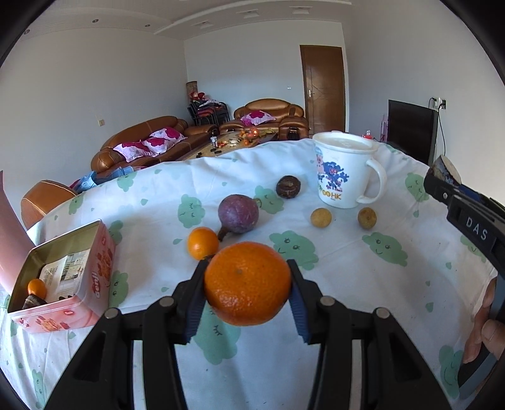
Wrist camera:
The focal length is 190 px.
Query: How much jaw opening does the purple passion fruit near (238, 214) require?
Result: 1.8 in.
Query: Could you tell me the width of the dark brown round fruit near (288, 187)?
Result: 1.4 in.
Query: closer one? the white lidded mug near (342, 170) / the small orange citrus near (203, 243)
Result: The small orange citrus.
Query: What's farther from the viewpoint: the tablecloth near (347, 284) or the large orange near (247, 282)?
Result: The tablecloth.
